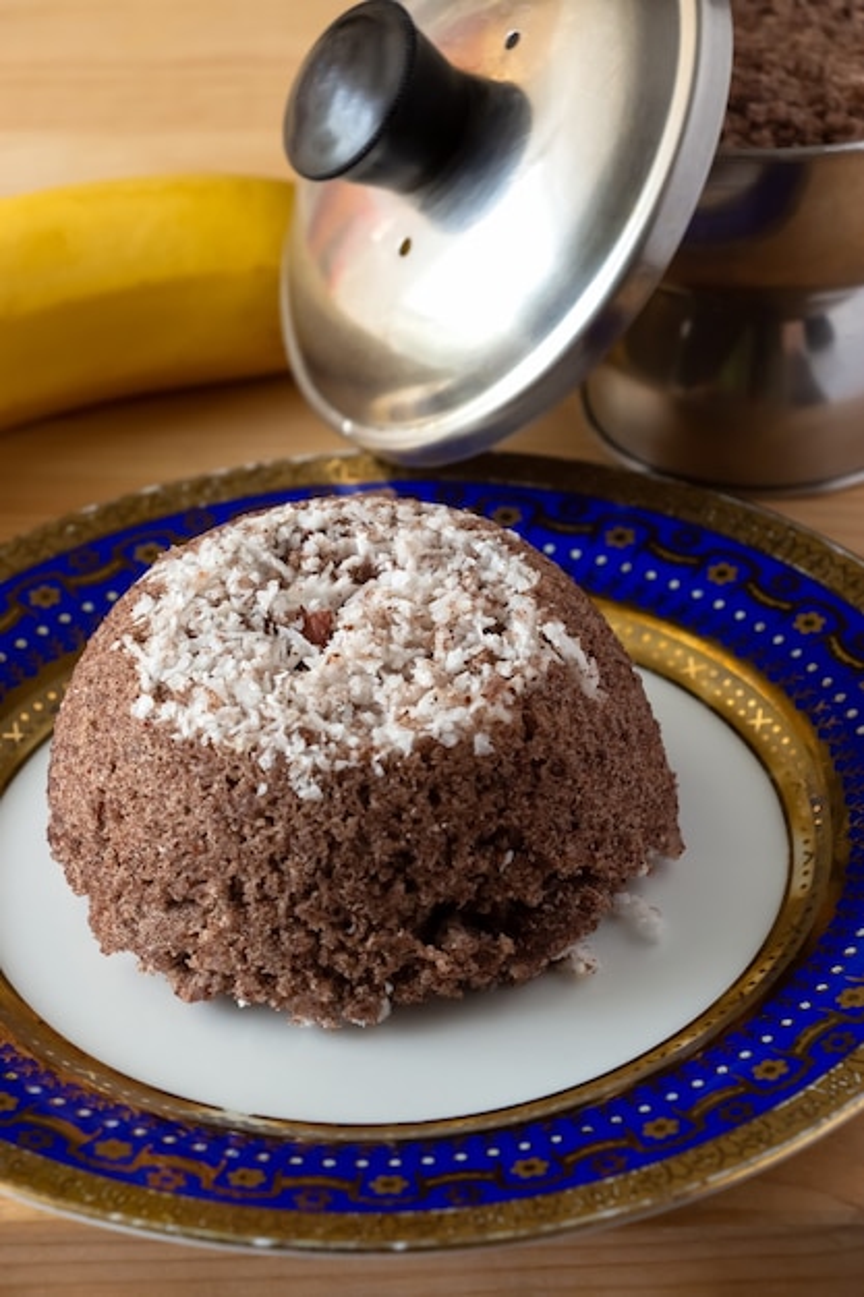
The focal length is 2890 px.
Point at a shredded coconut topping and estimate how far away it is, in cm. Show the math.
Pixel: (342, 637)
Edges: (119, 645), (562, 624)
Apparent span = sqrt((562 - 119)^2 + (645 - 624)^2) = 443 px
True span ≈ 7.8 cm
Depth = focal length * true span / apparent span = 2890 * 7.8 / 443 = 50.9 cm
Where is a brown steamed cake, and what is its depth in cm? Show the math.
Pixel: (355, 763)
Edges: (50, 782), (659, 744)
Apparent span = sqrt((659 - 50)^2 + (782 - 744)^2) = 610 px
True span ≈ 10.6 cm
Depth = focal length * true span / apparent span = 2890 * 10.6 / 610 = 50.2 cm
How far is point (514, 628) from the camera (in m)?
0.509
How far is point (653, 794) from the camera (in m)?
0.526
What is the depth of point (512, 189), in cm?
58.6
